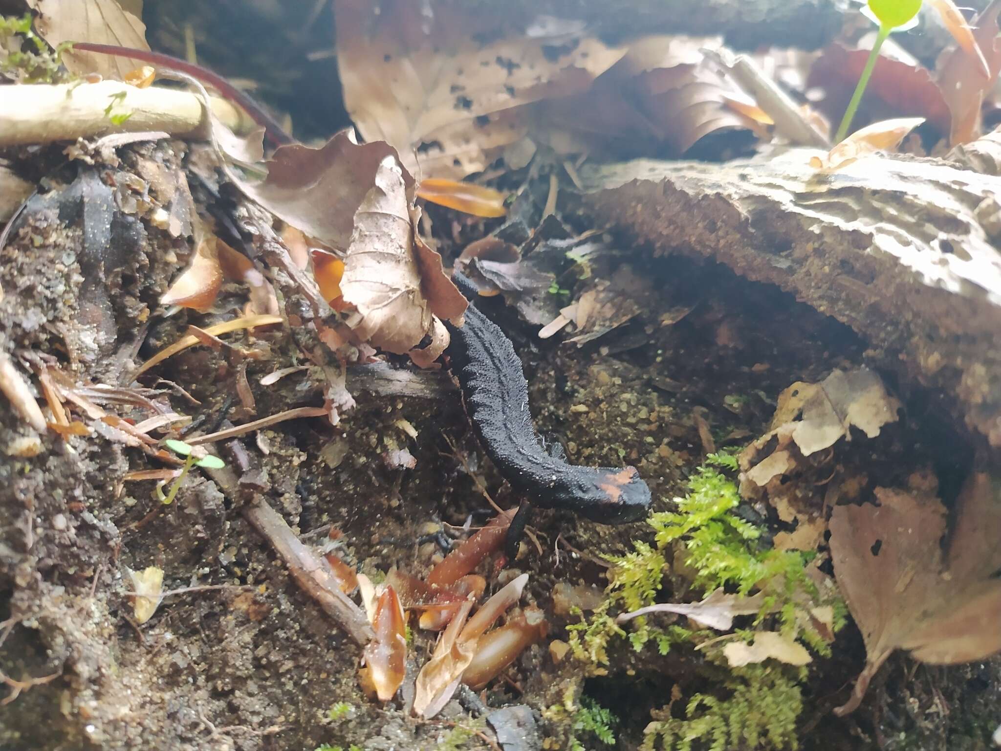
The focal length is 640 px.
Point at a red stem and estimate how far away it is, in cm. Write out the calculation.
Position in the image: (201, 76)
Edge pixels: (73, 42), (293, 138)
Size in pixels = sqrt((293 - 73)**2 + (138 - 42)**2) = 240 px
Physical size ~ 3.8 cm
Depth = focal length * physical size / size in pixels = 640 * 3.8 / 240 = 10.1 cm
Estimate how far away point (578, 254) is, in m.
0.119
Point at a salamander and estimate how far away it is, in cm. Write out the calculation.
Position in the image: (517, 430)
Edge pixels: (446, 321), (608, 522)
Size in pixels = sqrt((608 - 446)**2 + (522 - 321)**2) = 258 px
Physical size ~ 4.1 cm
Depth = focal length * physical size / size in pixels = 640 * 4.1 / 258 = 10.2 cm
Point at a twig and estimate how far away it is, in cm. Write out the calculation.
Position in the image: (308, 570)
Edge pixels: (220, 470), (368, 640)
Size in pixels = sqrt((368 - 220)**2 + (640 - 470)**2) = 225 px
Physical size ~ 2.7 cm
Depth = focal length * physical size / size in pixels = 640 * 2.7 / 225 = 7.7 cm
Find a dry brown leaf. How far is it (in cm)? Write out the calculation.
Position in the image: (384, 266)
Edge pixels: (382, 160), (388, 350)
Size in pixels = sqrt((388 - 382)**2 + (350 - 160)**2) = 190 px
Physical size ~ 2.4 cm
Depth = focal length * physical size / size in pixels = 640 * 2.4 / 190 = 8.1 cm
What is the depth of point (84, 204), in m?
0.069
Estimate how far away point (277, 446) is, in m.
0.080
